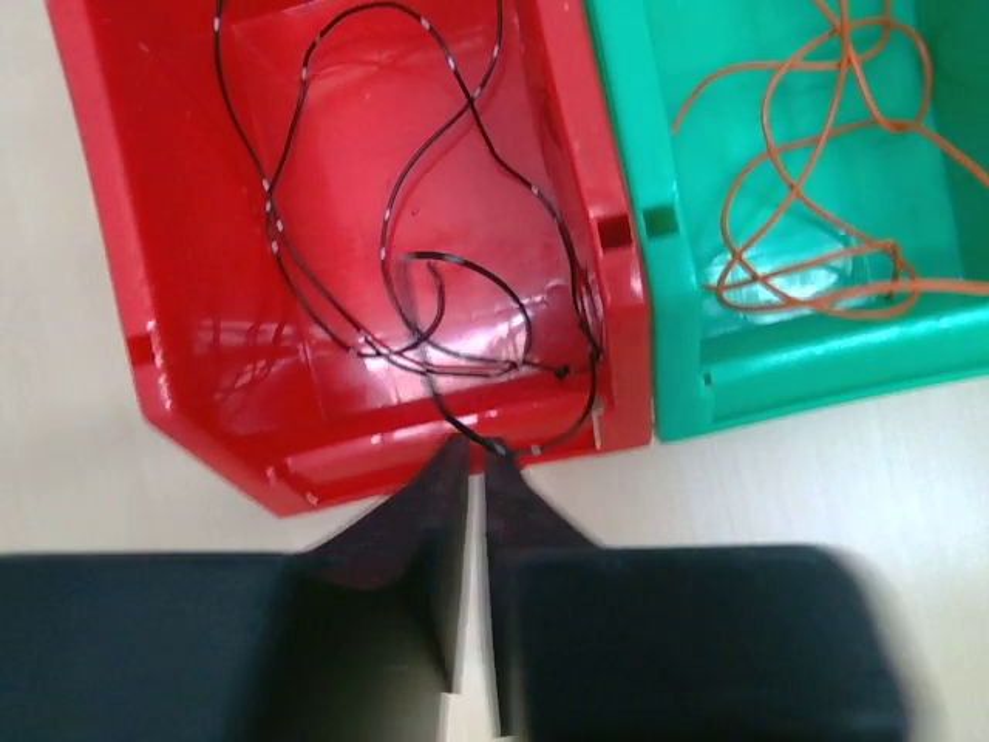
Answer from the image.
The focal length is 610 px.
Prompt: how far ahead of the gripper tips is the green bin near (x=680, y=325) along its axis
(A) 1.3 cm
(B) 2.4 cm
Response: A

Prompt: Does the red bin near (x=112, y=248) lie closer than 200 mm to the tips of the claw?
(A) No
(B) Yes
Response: B

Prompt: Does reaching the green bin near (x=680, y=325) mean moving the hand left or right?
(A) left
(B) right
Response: B

